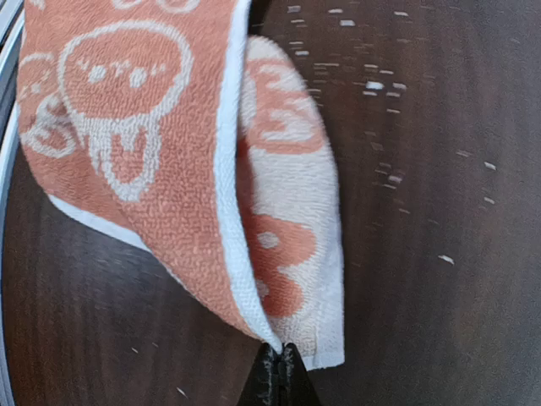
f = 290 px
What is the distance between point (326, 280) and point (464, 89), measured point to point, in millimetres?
around 133 millimetres
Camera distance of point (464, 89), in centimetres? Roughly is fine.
around 13 centimetres
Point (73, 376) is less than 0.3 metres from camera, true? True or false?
true
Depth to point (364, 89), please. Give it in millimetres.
around 125 millimetres
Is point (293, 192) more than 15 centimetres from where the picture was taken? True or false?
false
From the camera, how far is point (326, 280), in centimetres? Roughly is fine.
around 10 centimetres
